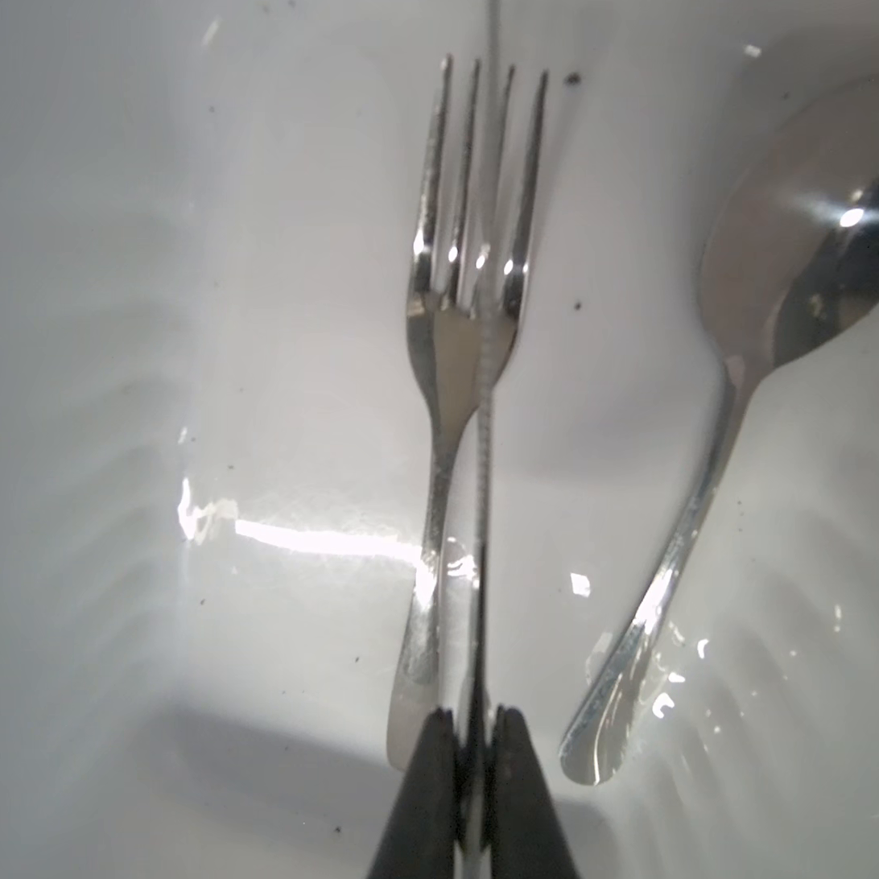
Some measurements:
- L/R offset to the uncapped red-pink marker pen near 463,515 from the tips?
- I can't spot any uncapped red-pink marker pen.
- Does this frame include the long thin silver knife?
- yes
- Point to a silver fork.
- 452,369
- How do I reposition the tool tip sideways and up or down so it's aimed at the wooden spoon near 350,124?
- I can't answer that: there isn't a wooden spoon in the photo.
